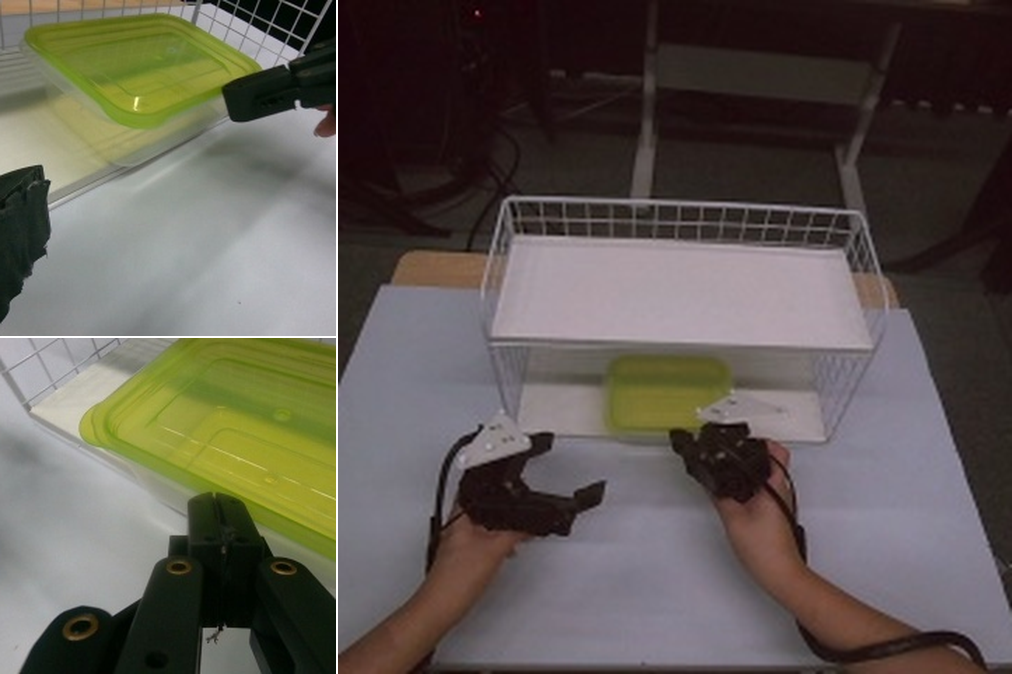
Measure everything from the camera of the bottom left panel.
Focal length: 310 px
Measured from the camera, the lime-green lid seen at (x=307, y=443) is 5.7 in away.
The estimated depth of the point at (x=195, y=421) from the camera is 6.4 in.
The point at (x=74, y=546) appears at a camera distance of 7.1 in.
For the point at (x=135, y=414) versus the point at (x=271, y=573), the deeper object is the point at (x=135, y=414).
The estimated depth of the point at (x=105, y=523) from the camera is 7.4 in.
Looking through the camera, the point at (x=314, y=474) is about 5.3 in away.
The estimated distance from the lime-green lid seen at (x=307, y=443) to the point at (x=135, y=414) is 3.3 in.
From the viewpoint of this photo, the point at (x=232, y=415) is 6.5 in away.
